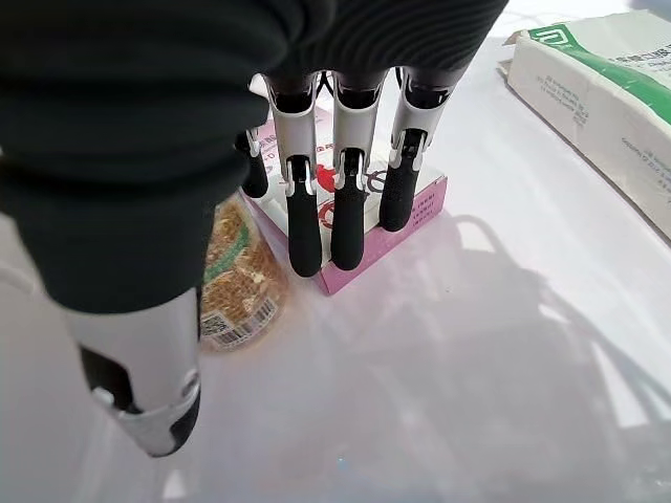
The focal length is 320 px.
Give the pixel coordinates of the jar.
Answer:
[236, 277]

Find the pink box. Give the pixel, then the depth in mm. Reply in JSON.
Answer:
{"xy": [420, 210], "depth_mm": 131}

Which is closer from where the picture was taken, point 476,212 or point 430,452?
point 430,452

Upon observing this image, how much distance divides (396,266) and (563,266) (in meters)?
0.06

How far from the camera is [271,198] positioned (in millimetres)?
133

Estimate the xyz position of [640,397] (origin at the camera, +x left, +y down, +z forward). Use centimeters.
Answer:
(-8.6, 4.0, 8.9)

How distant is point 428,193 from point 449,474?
94 millimetres

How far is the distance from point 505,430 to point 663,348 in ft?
0.18

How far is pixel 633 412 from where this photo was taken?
88mm

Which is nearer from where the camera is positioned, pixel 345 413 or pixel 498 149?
pixel 345 413

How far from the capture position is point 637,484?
0.259 feet

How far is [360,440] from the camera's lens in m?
0.10

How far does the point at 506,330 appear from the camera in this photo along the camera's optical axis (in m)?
0.11

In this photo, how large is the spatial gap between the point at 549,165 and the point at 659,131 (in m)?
0.04

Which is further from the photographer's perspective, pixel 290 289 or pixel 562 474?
pixel 290 289

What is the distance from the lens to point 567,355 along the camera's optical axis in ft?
0.33

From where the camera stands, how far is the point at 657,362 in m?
0.09

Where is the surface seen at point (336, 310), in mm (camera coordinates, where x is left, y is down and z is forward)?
(-2, 21, 123)

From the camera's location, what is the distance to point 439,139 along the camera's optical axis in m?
0.17
